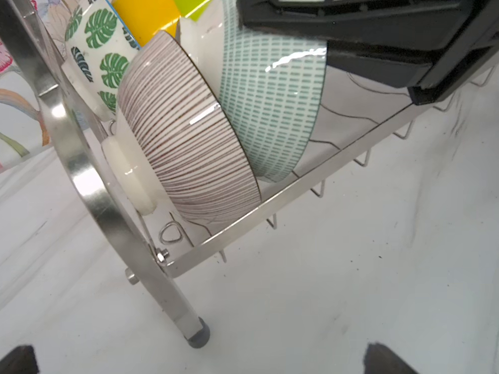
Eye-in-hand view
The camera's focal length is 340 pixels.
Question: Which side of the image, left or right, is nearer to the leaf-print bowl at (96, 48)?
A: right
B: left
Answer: B

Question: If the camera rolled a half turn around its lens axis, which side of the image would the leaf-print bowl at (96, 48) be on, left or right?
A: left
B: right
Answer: B

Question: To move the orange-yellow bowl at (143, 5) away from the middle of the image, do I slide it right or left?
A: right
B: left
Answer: B

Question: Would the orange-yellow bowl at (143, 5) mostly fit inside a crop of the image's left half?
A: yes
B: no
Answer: A

